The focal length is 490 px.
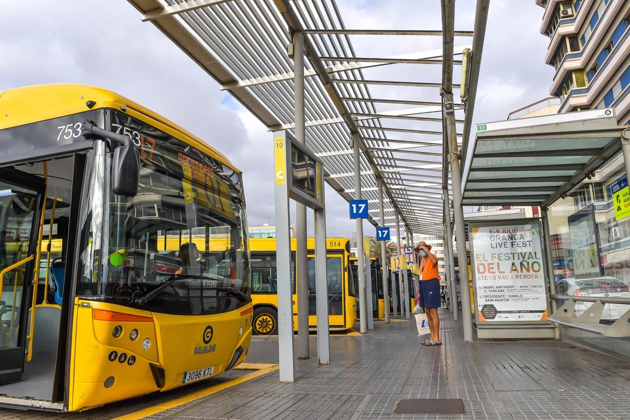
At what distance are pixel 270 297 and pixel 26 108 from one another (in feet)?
30.5

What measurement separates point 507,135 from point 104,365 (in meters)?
5.49

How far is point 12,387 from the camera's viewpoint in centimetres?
479

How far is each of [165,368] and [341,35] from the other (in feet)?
28.5

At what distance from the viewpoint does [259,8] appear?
951cm

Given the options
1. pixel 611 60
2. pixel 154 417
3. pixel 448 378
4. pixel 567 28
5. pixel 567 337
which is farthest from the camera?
pixel 567 28

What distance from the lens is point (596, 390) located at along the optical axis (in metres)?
4.87

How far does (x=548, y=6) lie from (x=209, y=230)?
163 ft

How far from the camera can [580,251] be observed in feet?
27.5

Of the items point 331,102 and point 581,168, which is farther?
point 331,102

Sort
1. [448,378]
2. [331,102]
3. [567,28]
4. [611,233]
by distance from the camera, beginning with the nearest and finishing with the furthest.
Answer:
[448,378] → [611,233] → [331,102] → [567,28]

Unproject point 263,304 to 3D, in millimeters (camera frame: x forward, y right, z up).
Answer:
(13461, -1411, -2590)

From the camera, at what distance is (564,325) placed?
7.98m

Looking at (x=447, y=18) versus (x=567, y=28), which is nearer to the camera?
(x=447, y=18)

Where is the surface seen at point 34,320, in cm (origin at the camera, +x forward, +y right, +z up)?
(543, -309, -122)

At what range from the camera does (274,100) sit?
43.1 feet

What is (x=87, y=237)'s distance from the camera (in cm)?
429

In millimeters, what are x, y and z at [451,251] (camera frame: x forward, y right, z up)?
(22219, 6177, -1891)

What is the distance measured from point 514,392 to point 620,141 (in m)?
3.59

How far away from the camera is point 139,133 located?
15.7 feet

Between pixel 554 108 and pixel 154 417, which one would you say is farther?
pixel 554 108

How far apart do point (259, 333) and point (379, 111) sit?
25.3 feet

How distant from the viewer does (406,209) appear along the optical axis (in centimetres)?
3145
